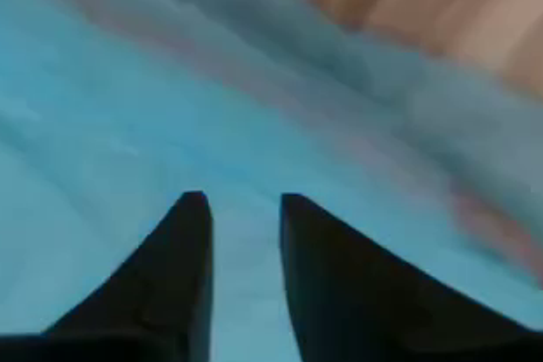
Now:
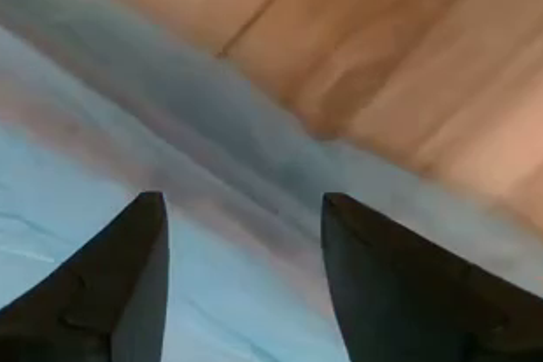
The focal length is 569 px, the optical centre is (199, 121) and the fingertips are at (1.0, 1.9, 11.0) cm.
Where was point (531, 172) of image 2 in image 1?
[521, 43]
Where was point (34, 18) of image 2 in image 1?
out of view
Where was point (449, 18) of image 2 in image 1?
out of view
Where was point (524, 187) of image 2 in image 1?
[516, 57]
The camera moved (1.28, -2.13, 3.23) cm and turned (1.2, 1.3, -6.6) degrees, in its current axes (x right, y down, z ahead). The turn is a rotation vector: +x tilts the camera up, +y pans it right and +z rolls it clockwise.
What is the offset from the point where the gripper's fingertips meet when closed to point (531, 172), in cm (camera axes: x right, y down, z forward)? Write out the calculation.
Match in image 1: (521, 43)
Lens distortion: small
With the camera's turn undone = (521, 43) rotated by (-1.2, -1.3, 6.6) degrees = (510, 92)
Shift in y = 92 - 172 = -80 px
Pixels from centre = 92 - 121 = -29 px
Depth = (focal length * move down - pixels from centre * move ahead) / shift = (569 * (-2.13) - (-29) * 3.23) / (-80) = (-1211.97 - (-93.67)) / (-80) = -1118.3 / (-80) = 14.0 cm
Right of the camera = (x - centre x) * depth / focal length = (531 - 199) * 14.0 / 569 = 8.2 cm
Down from the camera = (y - centre y) * depth / focal length = (172 - 121) * 14.0 / 569 = 1.3 cm
From the fingertips = (right, down, depth) - fingertips = (8.2, 1.3, 14.0) - (1.0, 1.9, 11.0) = (7.2, -0.6, 3.0) cm
Between the fingers? no
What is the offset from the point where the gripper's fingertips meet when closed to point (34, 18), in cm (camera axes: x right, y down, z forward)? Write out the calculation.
Match in image 1: out of view, so can't triangulate
Depth ≈ 11.4 cm
Right of the camera = (x - centre x) * depth / focal length = (34 - 199) * 11.4 / 569 = -3.3 cm
Down from the camera = (y - centre y) * depth / focal length = (18 - 121) * 11.4 / 569 = -2.1 cm
From the fingertips = (right, down, depth) - fingertips = (-3.3, -2.1, 11.4) - (1.0, 1.9, 11.0) = (-4.3, -4.0, 0.4) cm
Between the fingers? no
